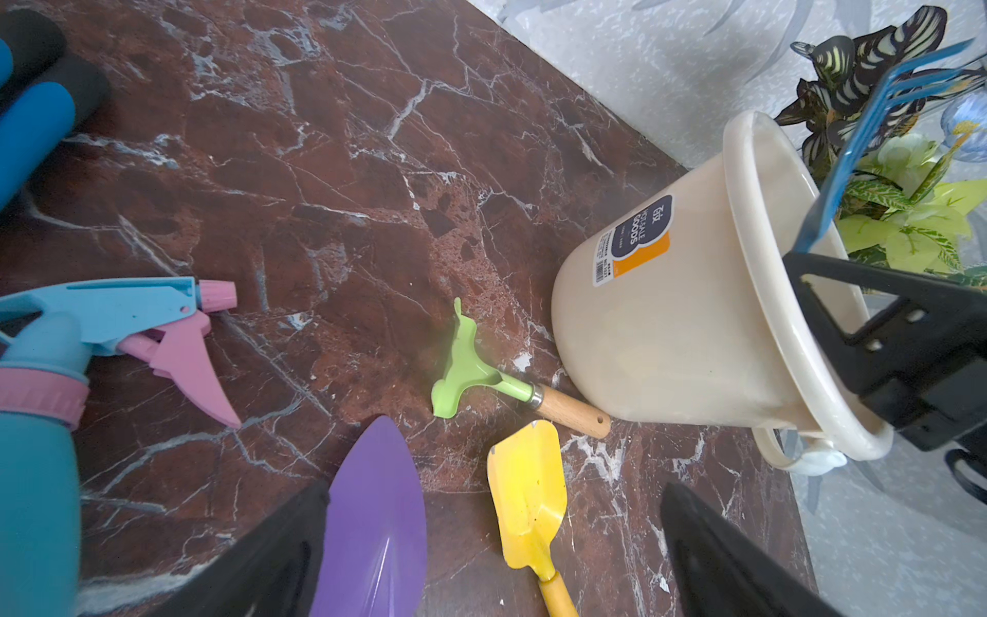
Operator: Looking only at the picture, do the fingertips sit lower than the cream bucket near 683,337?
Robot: Yes.
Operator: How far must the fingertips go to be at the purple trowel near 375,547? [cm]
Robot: 12.1cm.
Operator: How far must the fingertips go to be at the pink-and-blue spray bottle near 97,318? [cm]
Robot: 18.0cm.
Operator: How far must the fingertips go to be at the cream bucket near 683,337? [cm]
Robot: 16.9cm.
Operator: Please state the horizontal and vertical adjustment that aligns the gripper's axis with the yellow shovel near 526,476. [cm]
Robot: Right: 2.6cm / down: 13.5cm.
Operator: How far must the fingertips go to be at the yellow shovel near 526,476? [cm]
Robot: 17.9cm.
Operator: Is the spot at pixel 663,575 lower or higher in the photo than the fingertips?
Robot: Lower.
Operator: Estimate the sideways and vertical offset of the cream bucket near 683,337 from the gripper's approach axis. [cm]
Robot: Right: 11.8cm / down: 2.4cm.
